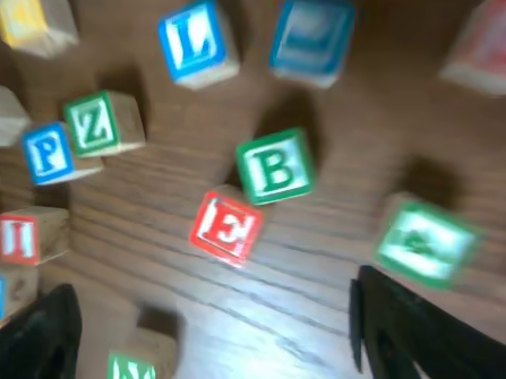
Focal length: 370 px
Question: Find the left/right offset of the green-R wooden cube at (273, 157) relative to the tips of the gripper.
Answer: I'd say 3.1 cm right.

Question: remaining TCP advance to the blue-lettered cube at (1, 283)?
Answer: About 10.8 cm along the axis.

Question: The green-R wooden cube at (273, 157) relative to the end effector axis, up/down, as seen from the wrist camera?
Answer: It's 0.8 cm up.

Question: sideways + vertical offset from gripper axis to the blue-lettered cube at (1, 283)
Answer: The sideways and vertical offset from the gripper's axis to the blue-lettered cube at (1, 283) is 13.0 cm left and 8.8 cm down.

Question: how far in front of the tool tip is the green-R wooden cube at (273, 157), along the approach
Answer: The green-R wooden cube at (273, 157) is 8.5 cm ahead.

